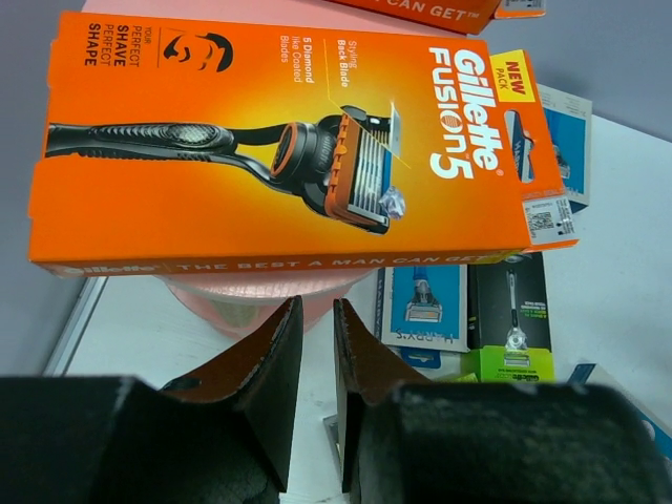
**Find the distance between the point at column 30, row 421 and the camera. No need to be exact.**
Roughly 3 cm from the viewpoint.

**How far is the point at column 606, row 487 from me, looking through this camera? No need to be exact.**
3 cm, roughly.

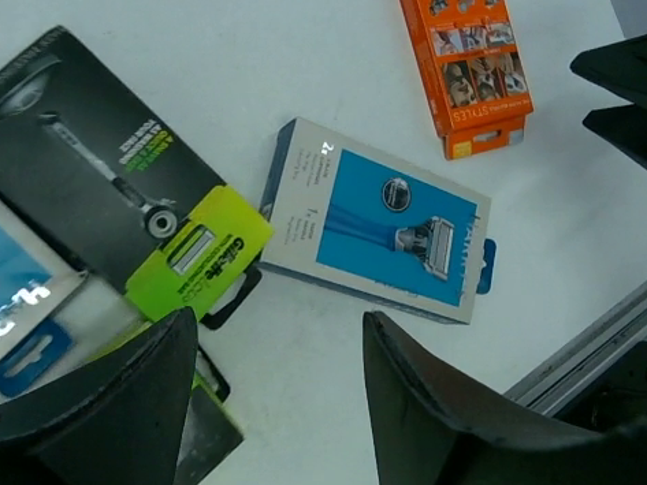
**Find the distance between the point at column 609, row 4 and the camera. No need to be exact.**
Roughly 61 cm from the viewpoint.

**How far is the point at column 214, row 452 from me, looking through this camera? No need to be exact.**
32 cm, roughly.

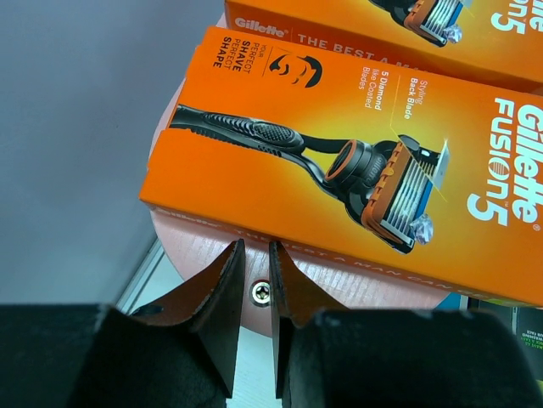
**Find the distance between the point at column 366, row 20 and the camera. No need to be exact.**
Roughly 17 cm from the viewpoint.

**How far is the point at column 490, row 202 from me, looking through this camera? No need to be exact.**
14 cm, roughly.

